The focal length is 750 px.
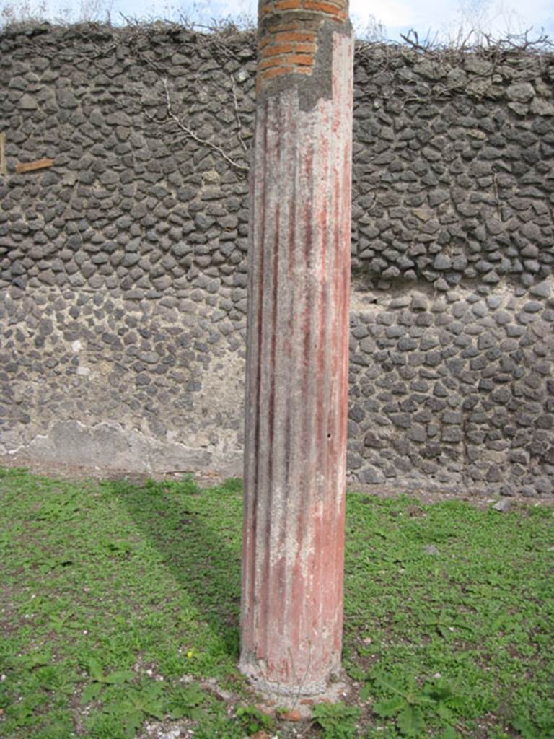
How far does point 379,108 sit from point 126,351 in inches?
128

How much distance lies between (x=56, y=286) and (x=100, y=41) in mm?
2394

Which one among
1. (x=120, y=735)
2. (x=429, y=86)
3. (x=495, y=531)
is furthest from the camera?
(x=429, y=86)

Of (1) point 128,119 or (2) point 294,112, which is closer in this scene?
(2) point 294,112

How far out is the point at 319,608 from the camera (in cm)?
315

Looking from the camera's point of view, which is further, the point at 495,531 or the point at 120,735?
the point at 495,531

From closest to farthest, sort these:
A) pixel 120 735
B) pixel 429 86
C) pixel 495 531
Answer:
pixel 120 735 < pixel 495 531 < pixel 429 86

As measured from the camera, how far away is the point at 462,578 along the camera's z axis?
4559 millimetres

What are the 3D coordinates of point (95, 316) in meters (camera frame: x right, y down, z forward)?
(-1.78, -0.52, 7.34)

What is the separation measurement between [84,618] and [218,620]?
721 millimetres

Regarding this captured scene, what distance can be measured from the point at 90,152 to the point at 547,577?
217 inches

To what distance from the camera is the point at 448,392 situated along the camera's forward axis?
6.65 meters

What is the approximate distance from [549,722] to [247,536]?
1.43m

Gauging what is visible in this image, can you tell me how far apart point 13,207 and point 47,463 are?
2586 millimetres

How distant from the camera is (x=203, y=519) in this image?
5.69m

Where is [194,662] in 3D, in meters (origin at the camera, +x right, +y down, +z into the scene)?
(-0.38, 1.34, 3.45)

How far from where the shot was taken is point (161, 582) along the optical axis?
444 centimetres

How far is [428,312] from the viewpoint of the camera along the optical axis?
6734mm

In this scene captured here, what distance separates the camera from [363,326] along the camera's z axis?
22.5 ft

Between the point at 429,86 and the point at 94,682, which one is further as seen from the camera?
the point at 429,86

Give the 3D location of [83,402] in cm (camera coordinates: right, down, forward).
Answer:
(-189, 32, 733)

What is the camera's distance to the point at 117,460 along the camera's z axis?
23.8 feet

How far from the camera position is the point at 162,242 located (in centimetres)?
715
